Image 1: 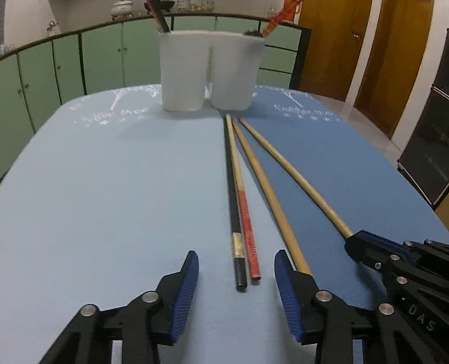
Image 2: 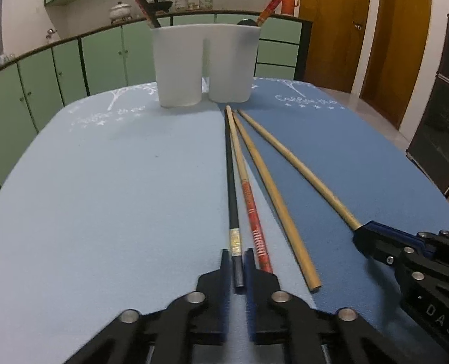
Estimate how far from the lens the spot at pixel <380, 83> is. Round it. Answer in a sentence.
That's 196 cm.
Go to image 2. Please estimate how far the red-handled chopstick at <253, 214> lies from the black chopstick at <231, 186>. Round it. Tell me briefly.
3 cm
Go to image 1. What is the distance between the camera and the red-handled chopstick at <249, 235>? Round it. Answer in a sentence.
It's about 15 cm away.
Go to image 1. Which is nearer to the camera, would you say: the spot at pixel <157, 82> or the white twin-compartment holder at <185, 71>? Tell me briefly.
Going with the white twin-compartment holder at <185, 71>.
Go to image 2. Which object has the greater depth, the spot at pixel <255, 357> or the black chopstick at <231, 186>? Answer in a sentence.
My answer is the black chopstick at <231, 186>.
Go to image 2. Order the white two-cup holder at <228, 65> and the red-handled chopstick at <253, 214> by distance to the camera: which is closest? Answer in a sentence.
I'd say the red-handled chopstick.
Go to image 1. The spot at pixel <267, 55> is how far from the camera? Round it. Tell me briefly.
166 cm or so.
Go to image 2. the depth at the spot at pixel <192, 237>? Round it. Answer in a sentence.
Its depth is about 14 cm.
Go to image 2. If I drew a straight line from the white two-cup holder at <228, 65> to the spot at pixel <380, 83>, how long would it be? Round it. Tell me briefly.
Best guess: 277 cm.
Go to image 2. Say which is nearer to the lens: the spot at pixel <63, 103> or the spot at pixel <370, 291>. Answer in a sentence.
The spot at pixel <370, 291> is in front.
